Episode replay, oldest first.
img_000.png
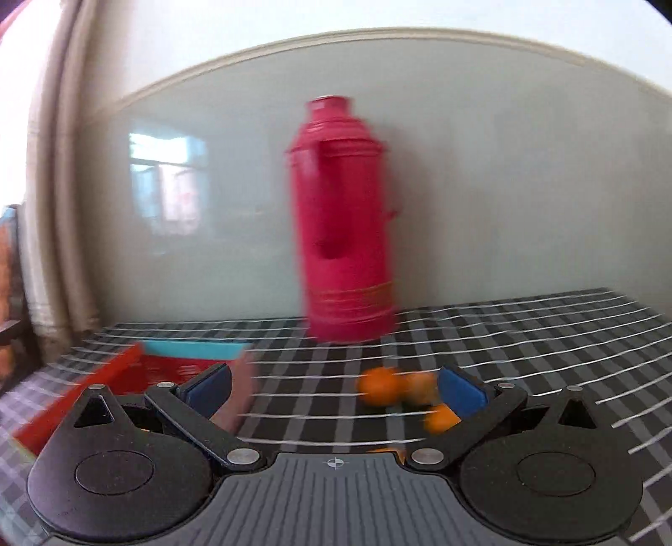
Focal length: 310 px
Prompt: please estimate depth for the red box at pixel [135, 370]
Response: About 33 centimeters.

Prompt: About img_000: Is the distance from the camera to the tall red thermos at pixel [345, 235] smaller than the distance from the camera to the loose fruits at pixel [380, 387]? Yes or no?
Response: No.

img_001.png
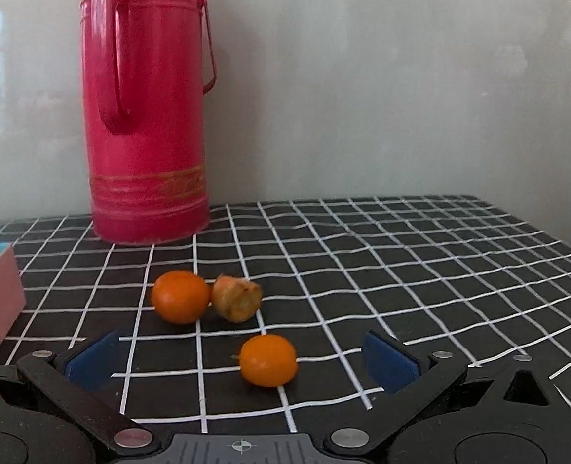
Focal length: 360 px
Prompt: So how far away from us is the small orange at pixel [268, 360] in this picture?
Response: About 20 centimeters.

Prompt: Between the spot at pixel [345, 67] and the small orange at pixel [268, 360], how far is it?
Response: About 47 centimeters.

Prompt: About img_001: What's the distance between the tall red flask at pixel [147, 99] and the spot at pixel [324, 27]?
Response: About 31 centimeters.

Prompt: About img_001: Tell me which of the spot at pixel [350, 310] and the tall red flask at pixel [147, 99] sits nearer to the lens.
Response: The spot at pixel [350, 310].

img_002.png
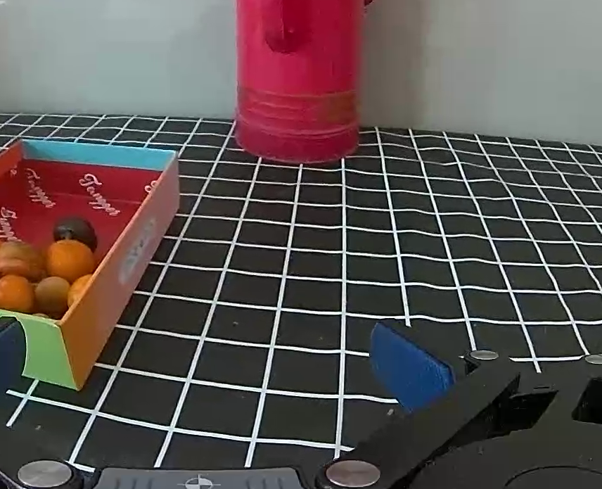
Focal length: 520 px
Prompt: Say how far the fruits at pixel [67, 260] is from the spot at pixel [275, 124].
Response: About 29 centimeters.

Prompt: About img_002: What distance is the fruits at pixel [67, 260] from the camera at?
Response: About 34 centimeters.

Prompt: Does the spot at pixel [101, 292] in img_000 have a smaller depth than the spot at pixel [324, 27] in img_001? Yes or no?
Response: No.

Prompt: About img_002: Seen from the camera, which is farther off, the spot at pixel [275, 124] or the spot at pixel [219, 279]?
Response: The spot at pixel [275, 124].

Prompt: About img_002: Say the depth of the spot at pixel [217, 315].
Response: About 36 centimeters.

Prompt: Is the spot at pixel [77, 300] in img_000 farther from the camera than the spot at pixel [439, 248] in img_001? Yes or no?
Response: Yes.

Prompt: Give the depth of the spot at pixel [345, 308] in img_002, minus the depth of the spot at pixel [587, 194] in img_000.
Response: -10 centimeters.

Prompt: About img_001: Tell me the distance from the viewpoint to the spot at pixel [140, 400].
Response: About 18 centimeters.

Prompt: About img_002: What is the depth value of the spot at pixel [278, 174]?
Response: About 55 centimeters.

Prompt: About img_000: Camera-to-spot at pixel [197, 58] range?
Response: About 49 centimeters.

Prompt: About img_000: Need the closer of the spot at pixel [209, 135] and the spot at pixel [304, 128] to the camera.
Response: The spot at pixel [304, 128].

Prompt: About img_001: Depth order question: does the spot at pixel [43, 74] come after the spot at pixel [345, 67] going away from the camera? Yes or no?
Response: No.

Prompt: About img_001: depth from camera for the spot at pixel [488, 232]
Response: About 46 centimeters.

